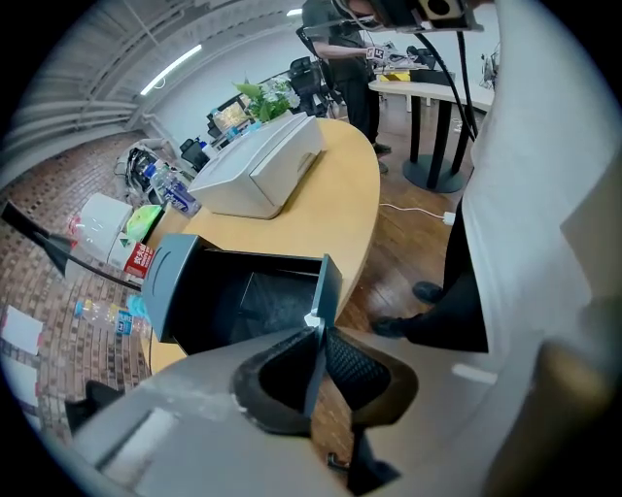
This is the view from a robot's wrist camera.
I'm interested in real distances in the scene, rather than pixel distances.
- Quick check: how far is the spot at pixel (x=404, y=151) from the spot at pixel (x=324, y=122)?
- 140.8 centimeters.
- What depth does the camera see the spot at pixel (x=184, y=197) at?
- 34.6 centimeters.
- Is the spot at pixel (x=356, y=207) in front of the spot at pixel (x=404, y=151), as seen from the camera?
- Yes.
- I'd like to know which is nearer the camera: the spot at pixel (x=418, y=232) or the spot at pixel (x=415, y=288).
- The spot at pixel (x=415, y=288).
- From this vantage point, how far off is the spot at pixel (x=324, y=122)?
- 34.9 centimeters.
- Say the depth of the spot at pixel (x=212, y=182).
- 20.1 centimeters.
